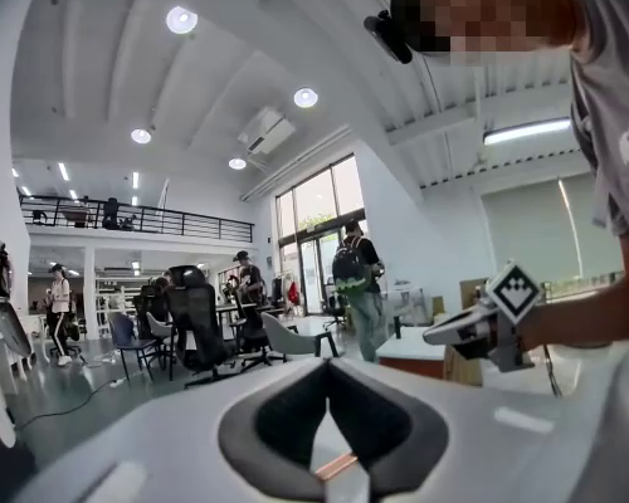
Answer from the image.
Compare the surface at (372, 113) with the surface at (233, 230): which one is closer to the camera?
The surface at (372, 113)
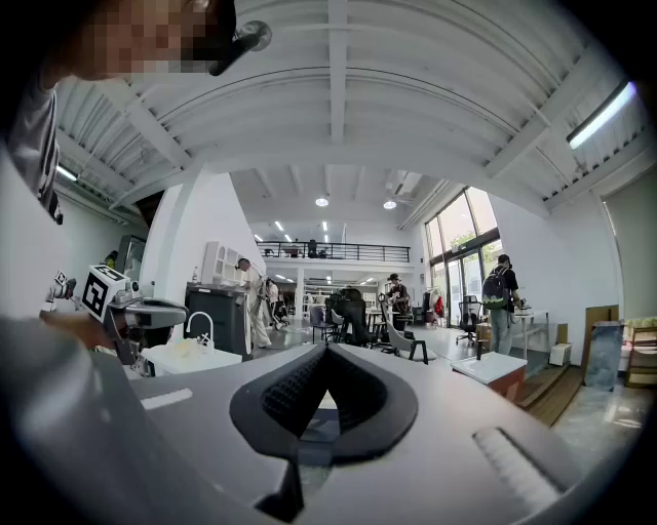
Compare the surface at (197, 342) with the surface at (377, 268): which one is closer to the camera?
The surface at (197, 342)
